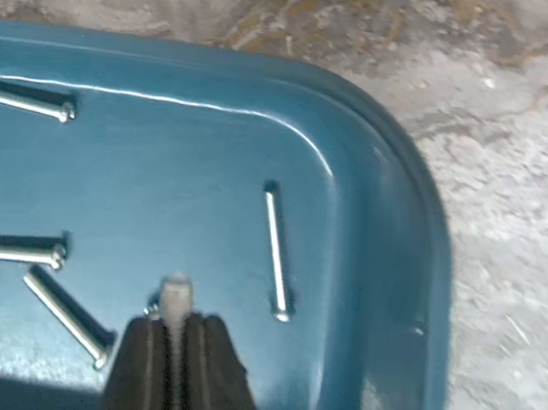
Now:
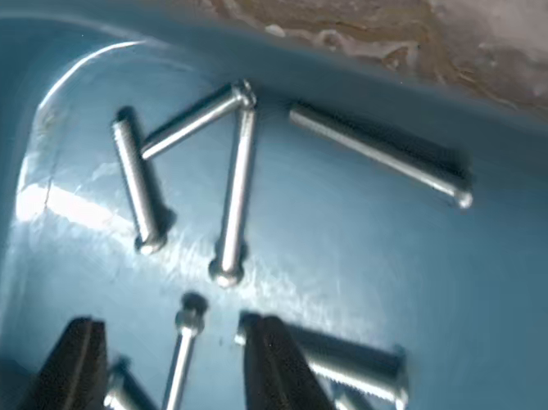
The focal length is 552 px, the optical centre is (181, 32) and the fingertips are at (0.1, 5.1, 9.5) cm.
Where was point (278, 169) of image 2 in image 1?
out of view
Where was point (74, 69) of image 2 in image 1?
out of view
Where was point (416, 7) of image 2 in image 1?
[36, 16]
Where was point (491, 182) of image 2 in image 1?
[88, 101]
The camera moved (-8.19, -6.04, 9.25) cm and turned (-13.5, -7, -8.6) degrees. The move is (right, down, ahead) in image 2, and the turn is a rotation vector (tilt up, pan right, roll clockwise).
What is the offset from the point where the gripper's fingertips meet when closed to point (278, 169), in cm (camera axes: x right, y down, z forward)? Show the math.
In image 1: out of view, so can't triangulate
Depth ≈ 13.9 cm
Right of the camera ≈ 2.5 cm
Down from the camera ≈ 3.2 cm
From the fingertips = (right, down, depth) - fingertips = (2.5, 3.2, 13.9) - (0.1, 5.1, 9.5) = (2.4, -1.9, 4.4) cm
Would the fingertips close on that exact spot? no
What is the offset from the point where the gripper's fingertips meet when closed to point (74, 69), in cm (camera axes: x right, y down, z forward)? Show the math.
In image 1: out of view, so can't triangulate
Depth ≈ 14.6 cm
Right of the camera = (x - centre x) · depth / focal length = (74 - 181) · 14.6 / 552 = -2.8 cm
Down from the camera = (y - centre y) · depth / focal length = (69 - 32) · 14.6 / 552 = 1.0 cm
From the fingertips = (right, down, depth) - fingertips = (-2.8, 1.0, 14.6) - (0.1, 5.1, 9.5) = (-2.9, -4.1, 5.1) cm
Would the fingertips close on that exact spot? no
